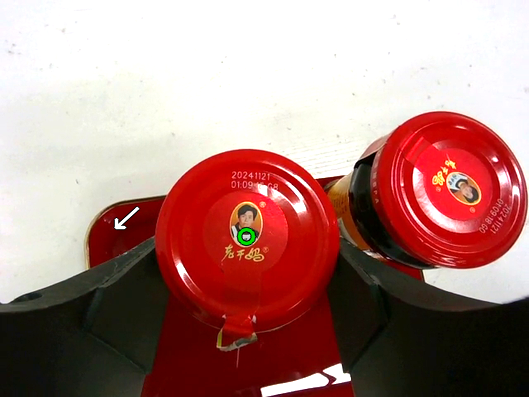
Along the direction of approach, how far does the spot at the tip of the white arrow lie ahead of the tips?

0.053 m from the fingertips.

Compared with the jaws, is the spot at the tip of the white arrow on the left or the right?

Left!

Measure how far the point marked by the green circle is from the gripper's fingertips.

Looks like 0.038 m.

